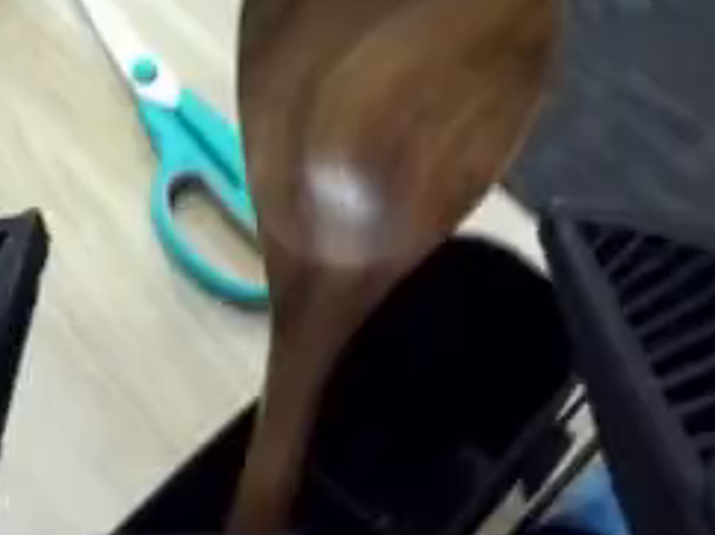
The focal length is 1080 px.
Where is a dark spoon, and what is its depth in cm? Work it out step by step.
Position in the image: (394, 1)
Endpoints: (246, 172), (504, 177)
Apparent size = sqrt((504 - 246)^2 + (177 - 172)^2) = 258 px
Real size: about 5.6 cm
Depth = focal length * real size / apparent size = 1080 * 5.6 / 258 = 23.4 cm
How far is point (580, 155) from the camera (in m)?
1.576
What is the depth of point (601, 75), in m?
1.673
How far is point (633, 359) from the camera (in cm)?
14.5
